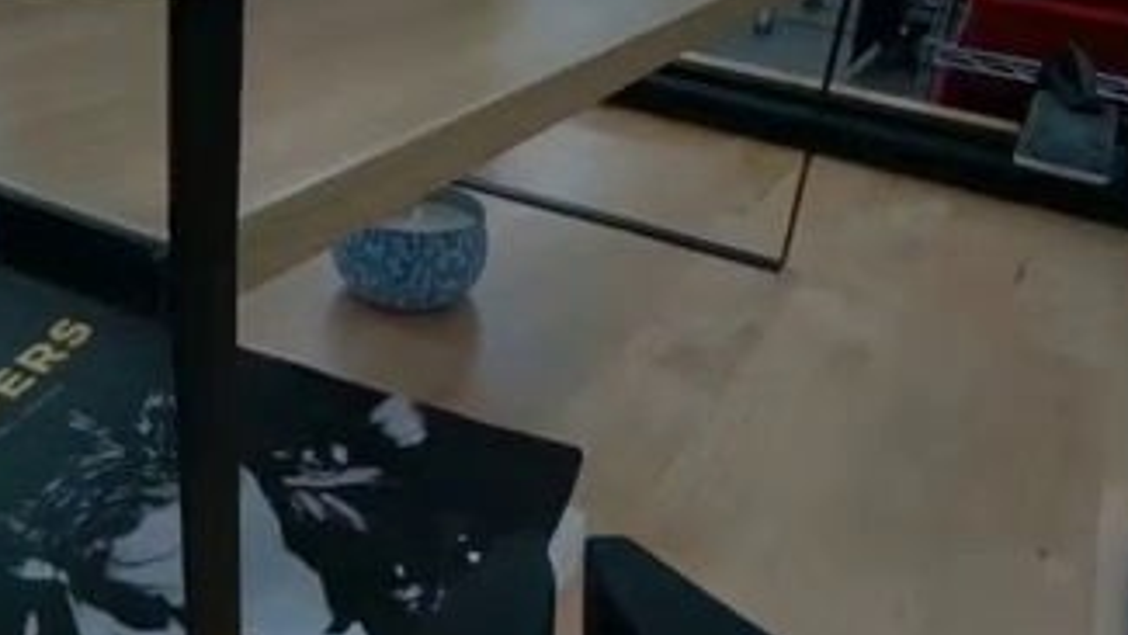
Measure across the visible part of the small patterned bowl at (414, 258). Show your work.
Real span ≈ 5.9 cm
Opposite edges: (352, 293), (483, 230)
Apparent span = √((483 - 352)² + (293 - 230)²) = 145 px
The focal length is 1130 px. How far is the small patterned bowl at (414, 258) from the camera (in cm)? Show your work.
Depth = focal length · real span / apparent span = 1130 · 5.9 / 145 = 46.0 cm
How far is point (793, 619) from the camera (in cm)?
30.9
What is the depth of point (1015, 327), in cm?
48.8
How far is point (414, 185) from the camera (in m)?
0.18
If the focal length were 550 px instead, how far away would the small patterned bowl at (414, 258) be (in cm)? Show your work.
Depth = focal length · real span / apparent span = 550 · 5.9 / 145 = 22.4 cm
